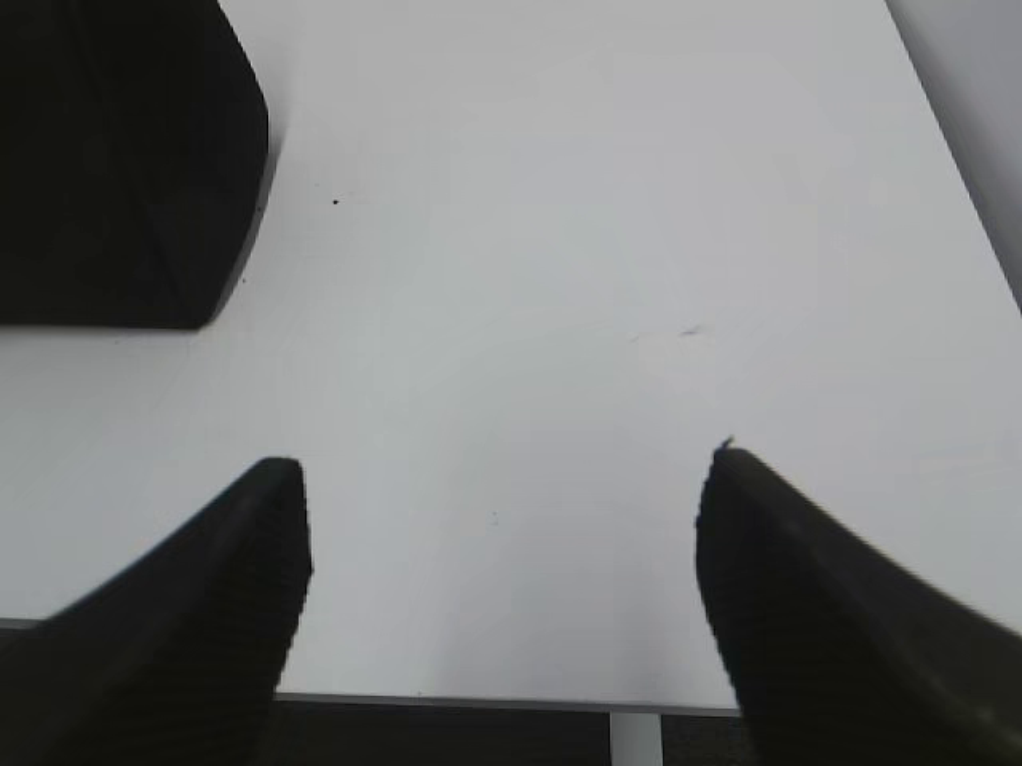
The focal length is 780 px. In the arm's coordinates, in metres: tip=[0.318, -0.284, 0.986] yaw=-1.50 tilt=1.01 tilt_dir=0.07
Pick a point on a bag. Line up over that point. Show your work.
Bag: at (120, 158)
Spot straight below the gripper: (496, 736)
Offset right in the picture: about -0.156 m
Offset up in the picture: about 0.209 m
Picture right, in the arm's axes = (cos(yaw), sin(yaw)) = (cos(-1.50), sin(-1.50)) = (0.071, -0.997)
Picture up, in the arm's axes = (-sin(yaw), cos(yaw)) = (0.997, 0.071)
Move = offset right * picture right + offset up * picture up = -0.156 * (0.071, -0.997) + 0.209 * (0.997, 0.071) = (0.197, 0.170) m
New position = tip + move = (0.318, -0.284) + (0.197, 0.170) = (0.515, -0.114) m
Length of the move = sqrt(0.197^2 + 0.170^2) = 0.260 m
Lined up already (within 0.02 m)? 0.260 >= 0.02, so no
